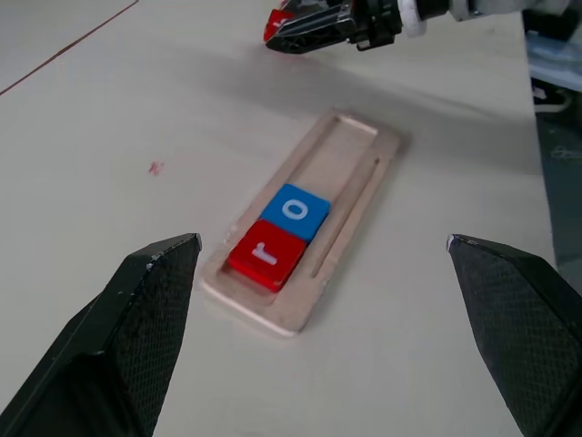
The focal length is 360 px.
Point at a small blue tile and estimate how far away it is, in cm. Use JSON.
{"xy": [297, 211], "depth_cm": 20.1}
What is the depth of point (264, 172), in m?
0.223
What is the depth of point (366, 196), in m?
0.226
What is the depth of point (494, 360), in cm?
7.8
